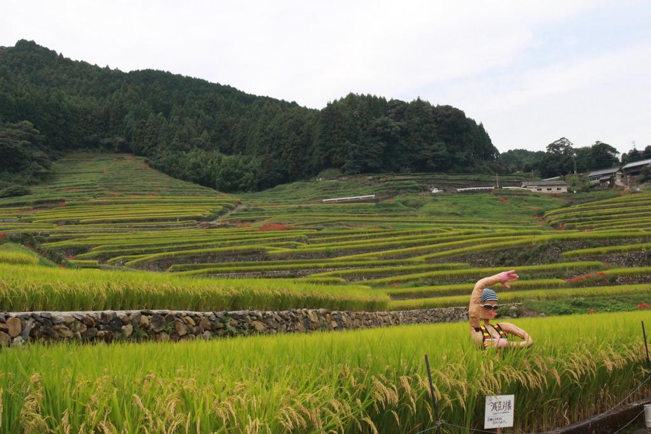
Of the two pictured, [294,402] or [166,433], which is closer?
[166,433]

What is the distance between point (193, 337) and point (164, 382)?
20.7 feet

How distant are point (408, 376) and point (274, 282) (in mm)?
10703

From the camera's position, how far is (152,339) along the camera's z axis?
367 inches

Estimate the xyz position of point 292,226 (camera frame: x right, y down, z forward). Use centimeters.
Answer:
(-343, 100, 5478)

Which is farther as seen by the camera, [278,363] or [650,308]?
[650,308]

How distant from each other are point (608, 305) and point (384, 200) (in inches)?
2156

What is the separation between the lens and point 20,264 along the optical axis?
14656 mm

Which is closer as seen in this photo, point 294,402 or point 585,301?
point 294,402

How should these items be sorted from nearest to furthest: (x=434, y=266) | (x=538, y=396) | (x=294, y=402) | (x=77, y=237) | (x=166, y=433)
(x=166, y=433)
(x=294, y=402)
(x=538, y=396)
(x=434, y=266)
(x=77, y=237)

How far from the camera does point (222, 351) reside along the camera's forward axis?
19.4 ft

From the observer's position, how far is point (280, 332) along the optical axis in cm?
1198

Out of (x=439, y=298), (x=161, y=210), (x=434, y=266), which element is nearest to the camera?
(x=439, y=298)

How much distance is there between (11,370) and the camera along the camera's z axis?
415cm

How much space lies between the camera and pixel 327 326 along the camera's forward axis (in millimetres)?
14719

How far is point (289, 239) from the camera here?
4597 cm

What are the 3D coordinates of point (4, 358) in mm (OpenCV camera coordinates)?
(-2805, 1240, 4578)

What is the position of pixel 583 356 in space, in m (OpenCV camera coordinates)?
(3.24, 1.74, 6.55)

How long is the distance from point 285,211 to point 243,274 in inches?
1324

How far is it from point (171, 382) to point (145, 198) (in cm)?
7371

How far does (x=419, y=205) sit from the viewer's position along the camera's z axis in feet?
238

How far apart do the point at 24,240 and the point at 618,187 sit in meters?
79.4

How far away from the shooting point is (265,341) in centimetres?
734
